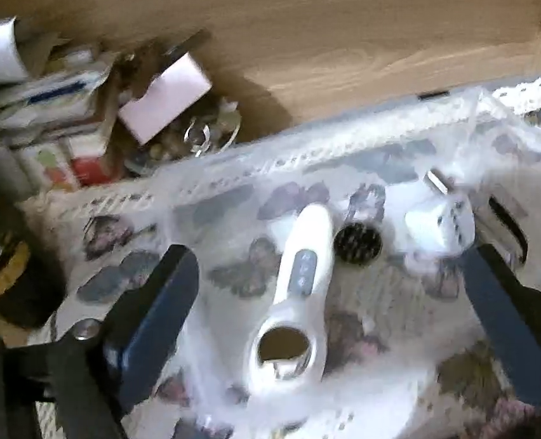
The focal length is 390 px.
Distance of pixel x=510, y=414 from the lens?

Approx. 17.6 centimeters.

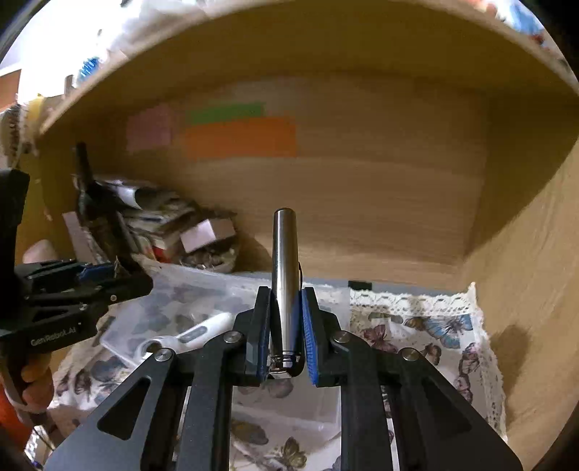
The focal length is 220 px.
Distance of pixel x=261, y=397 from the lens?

Approx. 20.0 centimeters.

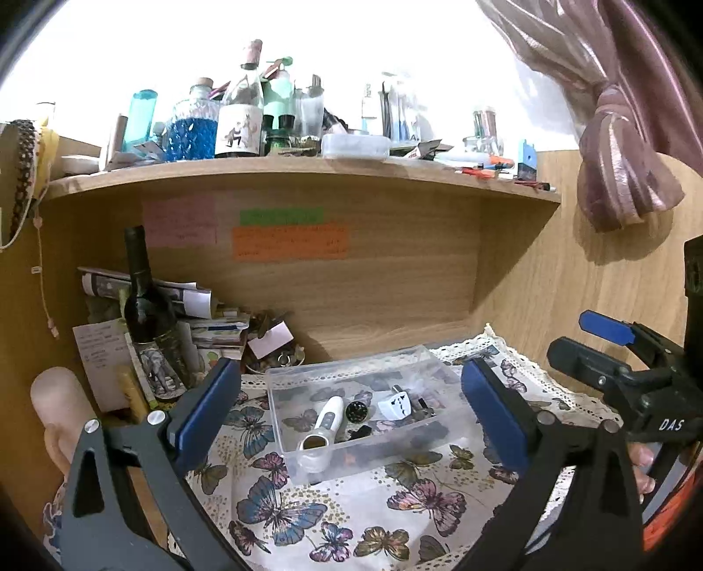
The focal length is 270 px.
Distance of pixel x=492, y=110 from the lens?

Approx. 42.1 centimeters.

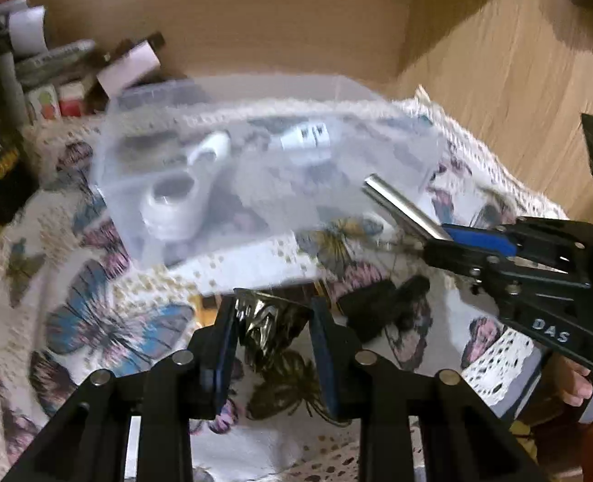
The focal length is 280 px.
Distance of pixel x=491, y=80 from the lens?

Approx. 28.8 centimeters.

